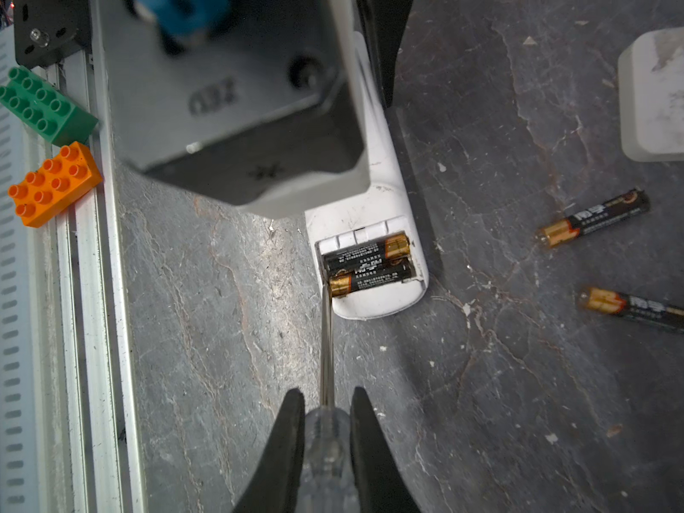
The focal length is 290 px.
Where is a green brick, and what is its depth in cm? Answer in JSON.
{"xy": [45, 106], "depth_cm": 21.3}
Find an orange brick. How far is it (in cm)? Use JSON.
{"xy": [54, 184], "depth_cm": 21.1}
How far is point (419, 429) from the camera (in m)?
0.148
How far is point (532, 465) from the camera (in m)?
0.135
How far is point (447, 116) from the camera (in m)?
0.159
